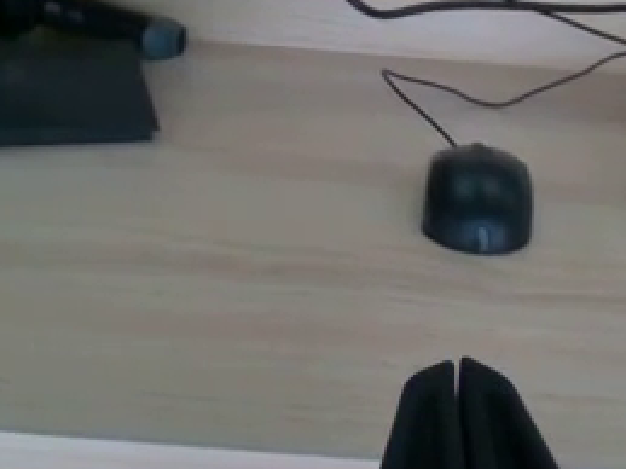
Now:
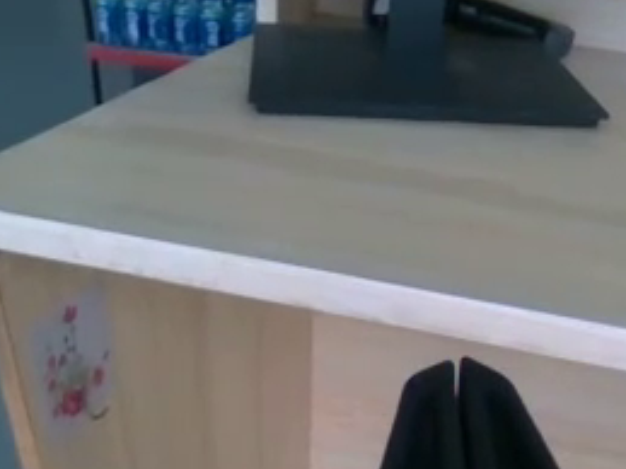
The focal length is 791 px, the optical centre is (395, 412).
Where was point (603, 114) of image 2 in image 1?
[154, 125]
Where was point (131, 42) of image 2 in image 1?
out of view
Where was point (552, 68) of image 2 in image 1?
[120, 74]
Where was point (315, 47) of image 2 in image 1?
out of view
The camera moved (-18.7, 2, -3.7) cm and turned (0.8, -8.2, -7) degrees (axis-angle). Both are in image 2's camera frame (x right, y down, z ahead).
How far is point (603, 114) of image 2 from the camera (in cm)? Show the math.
Match in image 1: (154, 125)
Lens distortion: small
Corrected for the turn = (154, 125) rotated by (-0.8, 8.2, 7) degrees = (308, 126)
Disparity in x = 308 - 603 = -295 px
Pixels from centre = 308 - 395 = -87 px
Depth = (focal length * move right - pixels from centre * move ahead) / disparity = (791 * (-18.7) - (-87) * (-3.7)) / (-295) = (-14791.7 - 321.9) / (-295) = -15113.6 / (-295) = 51.2 cm
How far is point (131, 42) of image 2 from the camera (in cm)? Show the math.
Match in image 1: out of view, so can't triangulate
Depth by eye ≈ 188.0 cm
